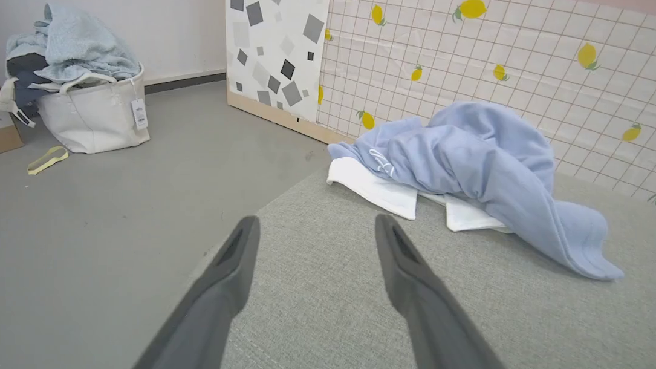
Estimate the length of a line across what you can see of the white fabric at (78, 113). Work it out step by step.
True size: about 28.1 cm
Edges: (43, 118), (131, 108)
Size in pixels = sqrt((131 - 43)^2 + (118 - 108)^2) = 89 px
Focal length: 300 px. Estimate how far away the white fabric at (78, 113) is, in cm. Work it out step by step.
Distance = focal length * true size / size in pixels = 300 * 28.1 / 89 = 94.7 cm
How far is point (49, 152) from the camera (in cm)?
103.4
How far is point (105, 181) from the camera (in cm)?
93.0
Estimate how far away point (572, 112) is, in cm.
73.8
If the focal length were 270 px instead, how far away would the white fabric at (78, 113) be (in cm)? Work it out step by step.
Distance = focal length * true size / size in pixels = 270 * 28.1 / 89 = 85.2 cm
